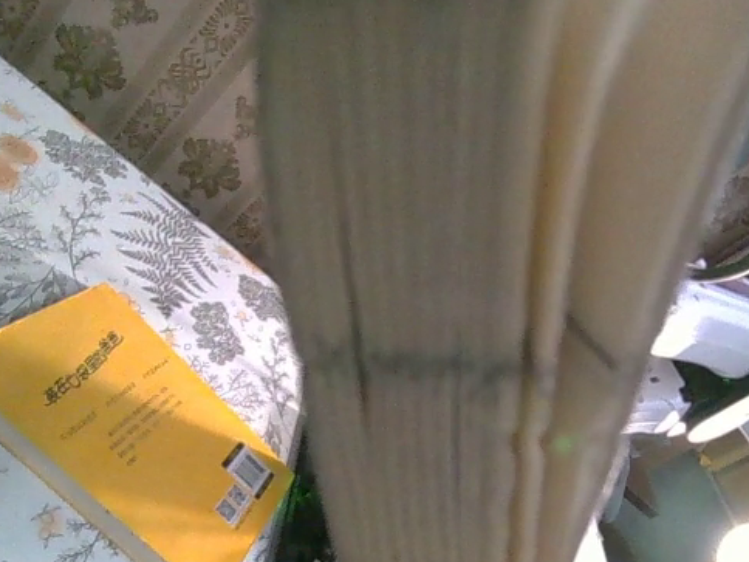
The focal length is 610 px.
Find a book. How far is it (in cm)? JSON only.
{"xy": [76, 386], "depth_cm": 38.3}
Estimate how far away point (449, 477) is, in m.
0.051
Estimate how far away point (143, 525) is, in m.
0.366
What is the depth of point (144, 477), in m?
0.385
